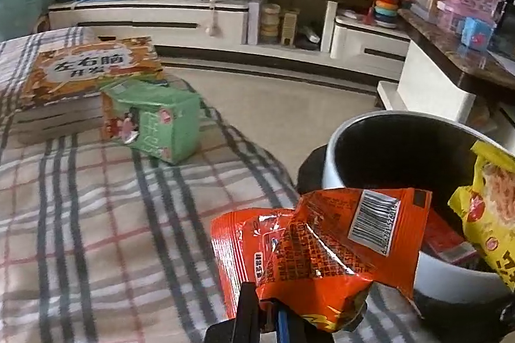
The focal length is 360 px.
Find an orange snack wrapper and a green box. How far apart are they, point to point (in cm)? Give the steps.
Orange snack wrapper: pixel (330, 250), depth ≈ 10.9 cm
Green box: pixel (151, 120), depth ≈ 26.0 cm
Offset across the image ≈ 13.3 cm
Depth offset = 26.0 - 10.9 = 15.1 cm
Distance = sqrt(offset across the image^2 + depth offset^2) = sqrt(13.3^2 + 15.1^2) = 20.1 cm
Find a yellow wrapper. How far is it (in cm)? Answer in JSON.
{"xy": [511, 210], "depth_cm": 12.4}
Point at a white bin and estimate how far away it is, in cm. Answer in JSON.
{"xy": [446, 278], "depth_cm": 18.8}
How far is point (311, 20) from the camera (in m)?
1.645
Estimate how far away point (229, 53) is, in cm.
163.7
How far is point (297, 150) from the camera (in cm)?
123.5
